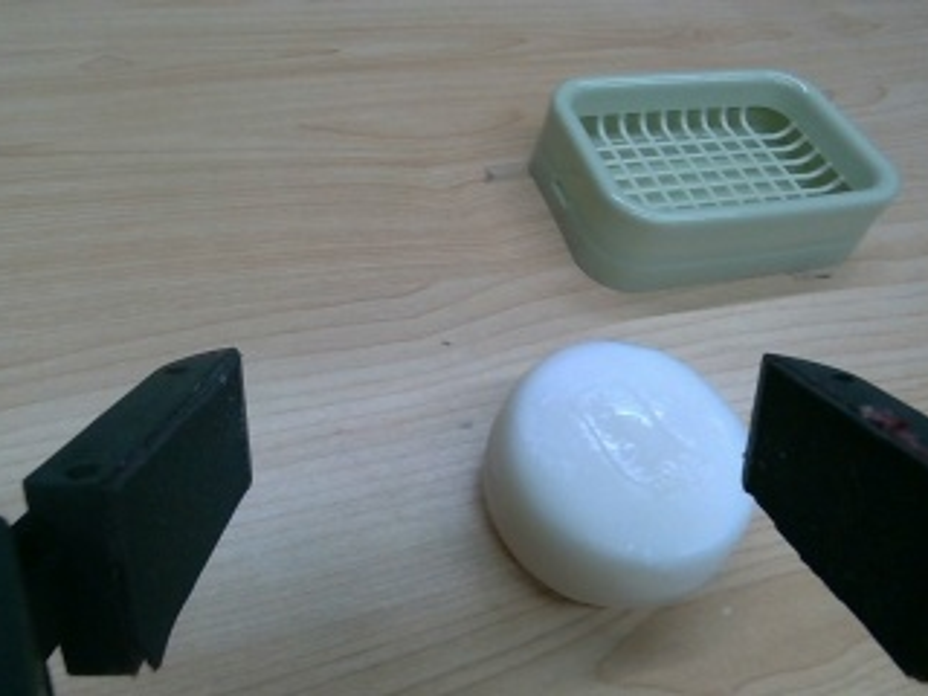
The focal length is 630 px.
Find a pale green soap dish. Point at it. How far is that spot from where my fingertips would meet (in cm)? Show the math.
Where the fingertips would meet: pixel (491, 390), depth ≈ 11.4 cm
Pale green soap dish: pixel (711, 175), depth ≈ 24.9 cm
Forward = object depth - fingertip depth = 24.9 - 11.4 = 13.5 cm
Right of the fingertips ≈ 9.9 cm
Down from the fingertips ≈ -7.6 cm
Distance = √(forward² + right² + down²) = √(13.5² + 9.9² + (-7.6)²) = 18.4 cm
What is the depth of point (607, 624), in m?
0.162
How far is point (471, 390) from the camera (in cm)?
19.9
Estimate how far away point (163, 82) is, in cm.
27.3
